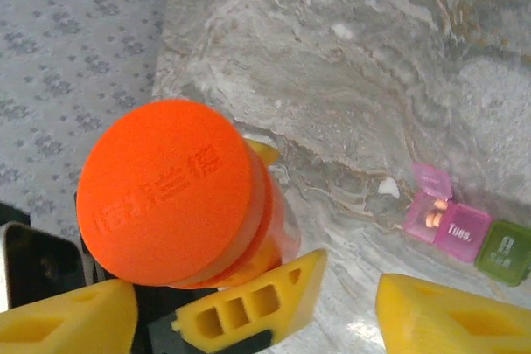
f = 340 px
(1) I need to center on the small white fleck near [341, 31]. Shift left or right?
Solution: Right
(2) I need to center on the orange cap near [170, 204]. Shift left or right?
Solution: Left
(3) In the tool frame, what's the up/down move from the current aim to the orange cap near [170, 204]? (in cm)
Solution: Up by 2.8 cm
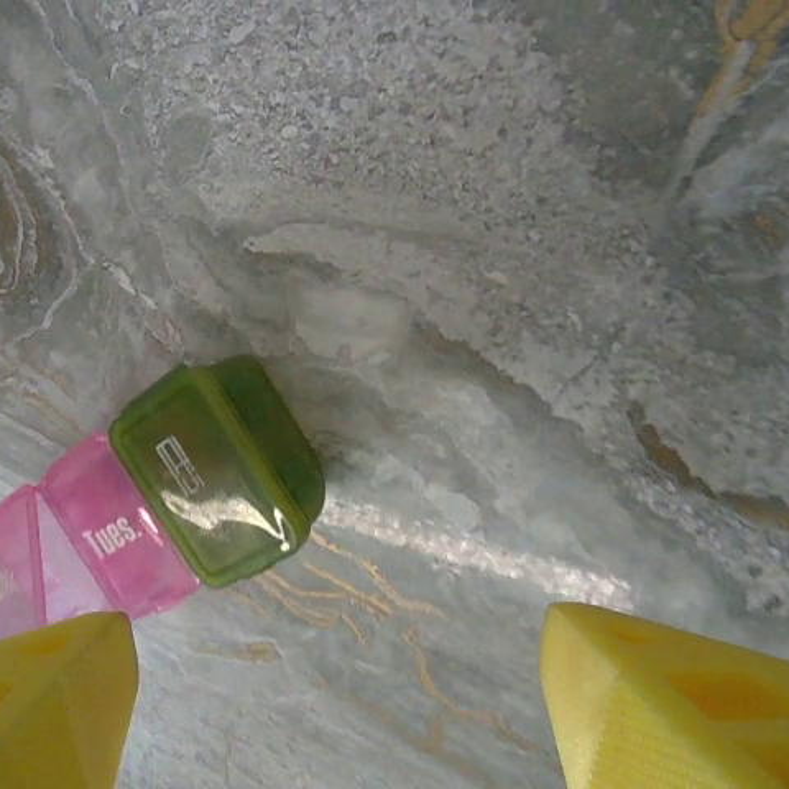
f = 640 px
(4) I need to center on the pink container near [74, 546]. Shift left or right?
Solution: Left
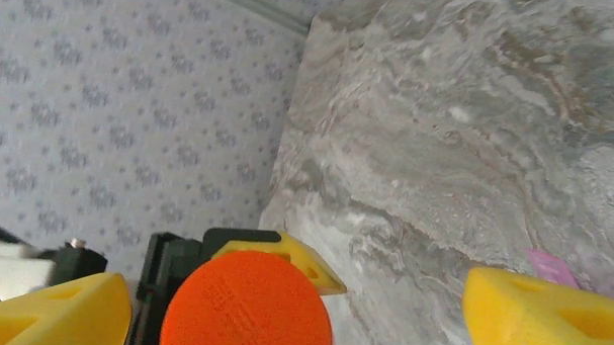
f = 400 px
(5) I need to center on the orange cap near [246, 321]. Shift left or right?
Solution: Left
